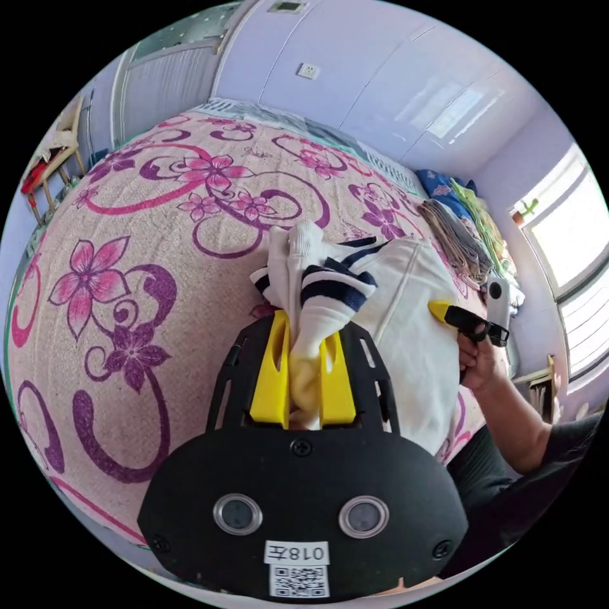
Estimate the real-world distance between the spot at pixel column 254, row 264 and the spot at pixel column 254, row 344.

~5.8 inches

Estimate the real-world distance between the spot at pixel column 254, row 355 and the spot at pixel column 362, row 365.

~2.1 inches

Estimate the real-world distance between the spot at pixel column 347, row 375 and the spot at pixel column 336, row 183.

~18.6 inches

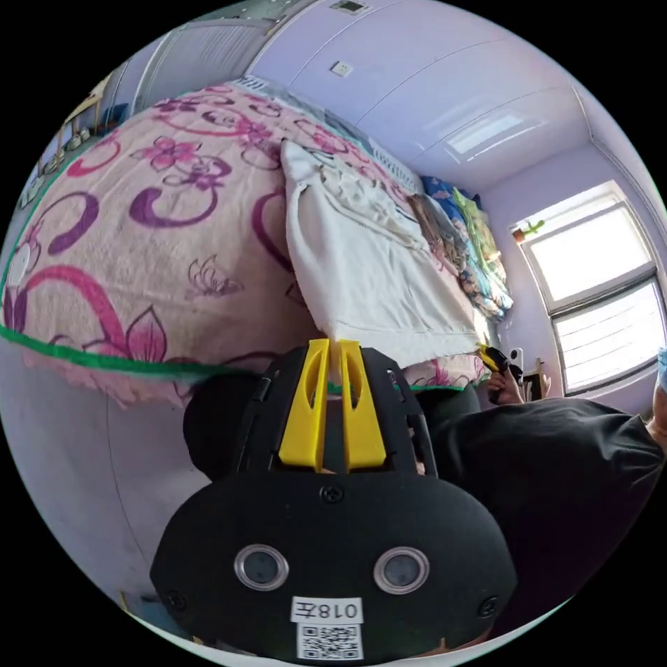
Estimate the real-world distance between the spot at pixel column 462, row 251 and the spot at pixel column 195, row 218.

~38.2 inches

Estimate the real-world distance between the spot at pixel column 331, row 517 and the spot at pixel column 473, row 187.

~90.5 inches

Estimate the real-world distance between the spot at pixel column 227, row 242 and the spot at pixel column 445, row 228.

~35.7 inches

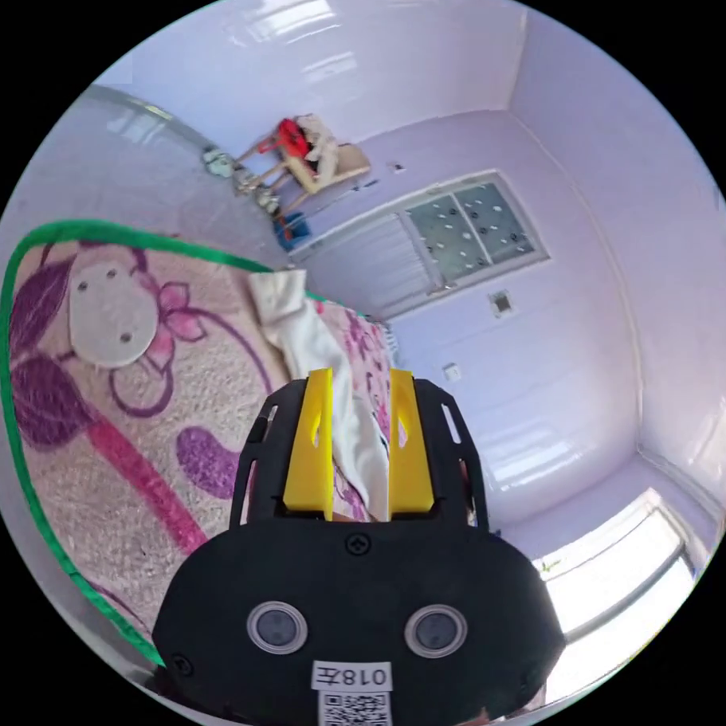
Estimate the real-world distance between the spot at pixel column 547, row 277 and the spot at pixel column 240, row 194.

~95.9 inches

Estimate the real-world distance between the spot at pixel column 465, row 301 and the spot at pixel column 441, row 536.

~66.6 inches

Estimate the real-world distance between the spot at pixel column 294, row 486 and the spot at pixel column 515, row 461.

~81.6 inches

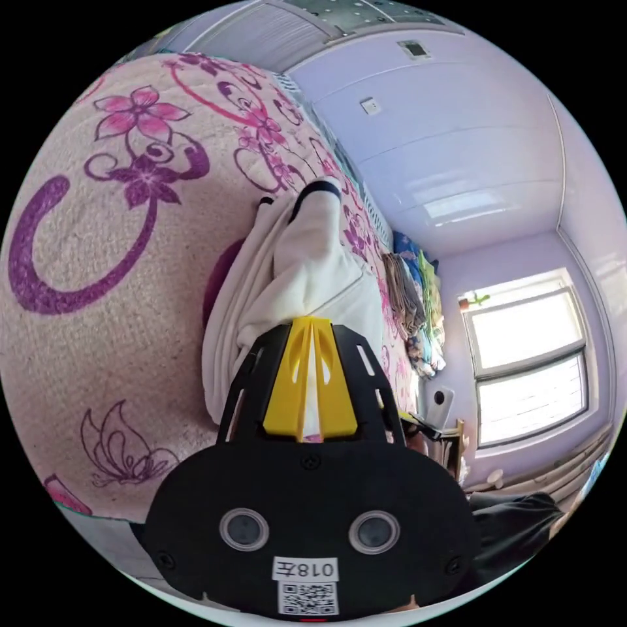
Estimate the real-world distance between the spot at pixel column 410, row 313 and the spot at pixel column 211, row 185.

~32.7 inches

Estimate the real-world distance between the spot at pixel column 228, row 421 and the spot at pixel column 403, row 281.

~36.7 inches

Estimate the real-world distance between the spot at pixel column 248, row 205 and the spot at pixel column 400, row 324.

~31.8 inches

